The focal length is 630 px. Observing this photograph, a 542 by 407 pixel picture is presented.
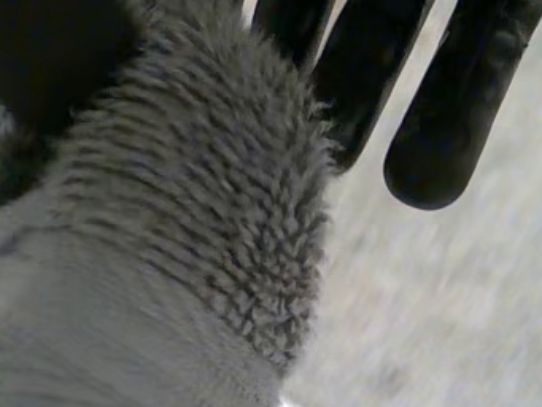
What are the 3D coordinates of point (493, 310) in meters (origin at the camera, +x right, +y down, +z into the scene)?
(0.183, 0.088, 0.527)

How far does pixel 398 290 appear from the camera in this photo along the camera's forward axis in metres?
0.56

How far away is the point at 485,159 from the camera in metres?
0.52

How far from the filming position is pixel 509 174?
20.39 inches

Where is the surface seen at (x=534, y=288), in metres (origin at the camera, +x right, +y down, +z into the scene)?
(0.211, 0.068, 0.514)

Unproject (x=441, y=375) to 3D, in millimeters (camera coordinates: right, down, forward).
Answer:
(145, 147, 546)

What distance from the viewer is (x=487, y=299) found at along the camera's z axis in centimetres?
52.9

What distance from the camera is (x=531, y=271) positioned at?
1.688 feet

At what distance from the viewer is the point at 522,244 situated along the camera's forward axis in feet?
1.70

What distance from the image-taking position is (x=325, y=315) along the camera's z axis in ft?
1.92

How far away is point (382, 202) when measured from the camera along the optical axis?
1.834 feet

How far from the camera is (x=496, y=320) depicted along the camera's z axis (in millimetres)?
527
